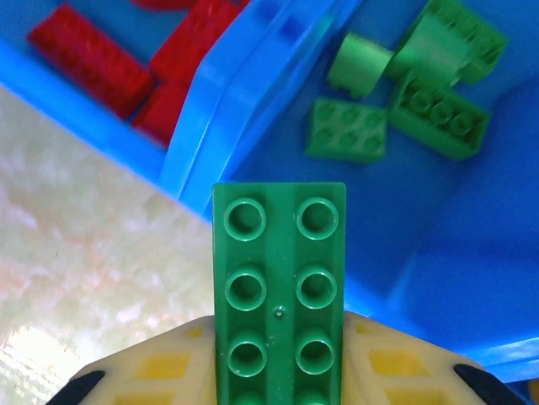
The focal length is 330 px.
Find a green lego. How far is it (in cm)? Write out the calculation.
Location: (280, 231)
Edges: (215, 294), (343, 294)
Span in pixels = 343 − 215 = 128 px
Actual span ≈ 3.1 cm
Distance from the camera = focal length × actual span ÷ span in pixels = 330 × 3.1 ÷ 128 = 8.0 cm
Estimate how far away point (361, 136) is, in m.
0.205
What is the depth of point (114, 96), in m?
0.185
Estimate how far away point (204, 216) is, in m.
0.152
